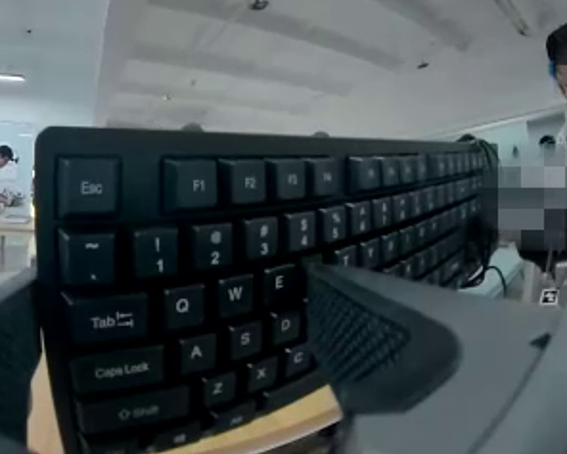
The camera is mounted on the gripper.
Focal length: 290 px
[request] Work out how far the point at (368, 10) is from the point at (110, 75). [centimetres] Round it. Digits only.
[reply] 373
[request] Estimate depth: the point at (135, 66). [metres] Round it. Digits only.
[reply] 4.19
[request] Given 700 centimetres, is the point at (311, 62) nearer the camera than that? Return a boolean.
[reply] true
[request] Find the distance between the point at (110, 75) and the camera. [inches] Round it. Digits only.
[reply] 71
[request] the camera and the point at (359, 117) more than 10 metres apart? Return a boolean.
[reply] false
